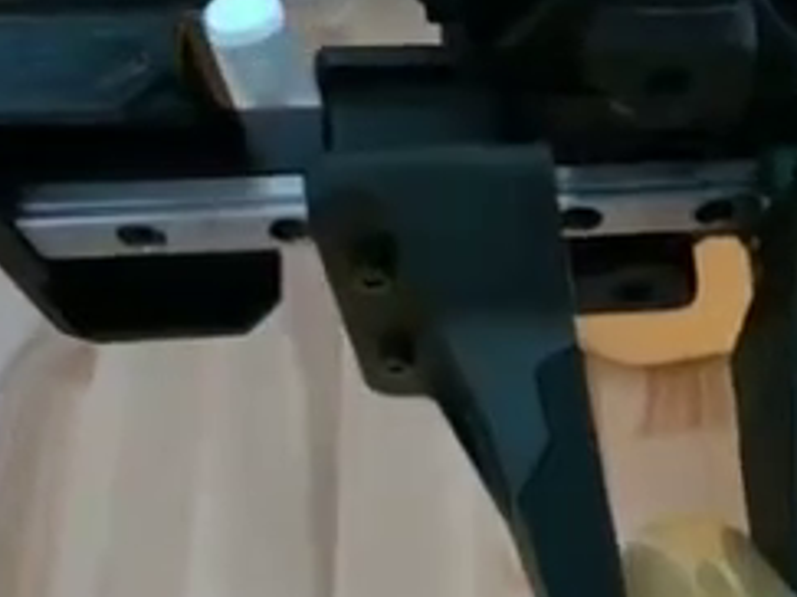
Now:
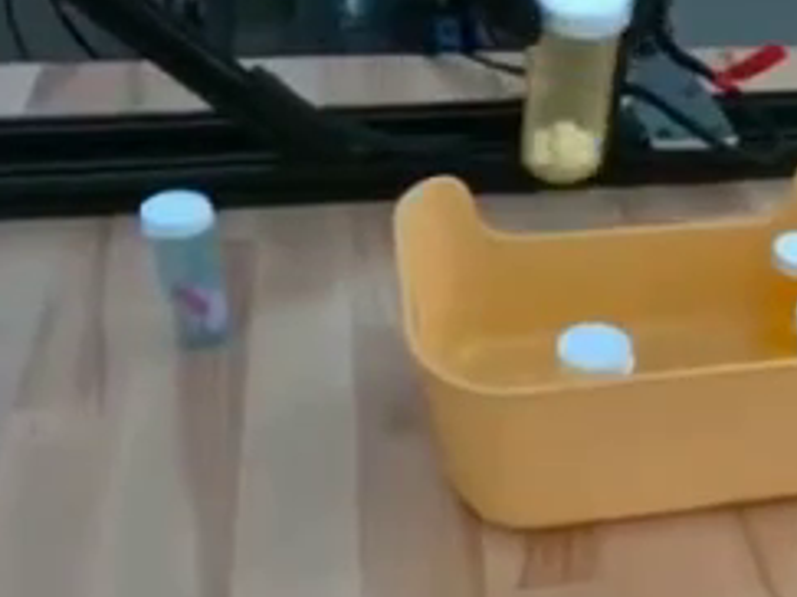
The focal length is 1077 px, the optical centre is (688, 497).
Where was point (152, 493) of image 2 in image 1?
[257, 341]
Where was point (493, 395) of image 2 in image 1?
hidden
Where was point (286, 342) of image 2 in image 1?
hidden
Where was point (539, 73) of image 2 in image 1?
out of view
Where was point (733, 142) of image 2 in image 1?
out of view
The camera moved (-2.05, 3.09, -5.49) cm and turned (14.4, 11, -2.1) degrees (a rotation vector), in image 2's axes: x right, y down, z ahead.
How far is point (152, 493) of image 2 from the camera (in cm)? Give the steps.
In image 1: (257, 341)
Lens distortion: small
Corrected for the turn = (257, 341) rotated by (-14.4, -11, 2.1) degrees = (-1, 591)
Disparity in x = -1 - 152 = -153 px
Pixels from centre = -1 - 688 = -689 px
Depth = (focal length * move right - pixels from centre * move ahead) / disparity = (1077 * (-2.05) - (-689) * (-5.49)) / (-153) = (-2207.85 - 3782.61) / (-153) = -5990.46 / (-153) = 39.2 cm
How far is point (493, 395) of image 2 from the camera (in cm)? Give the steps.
In image 1: hidden, so can't triangulate
Estimated depth: about 33.3 cm
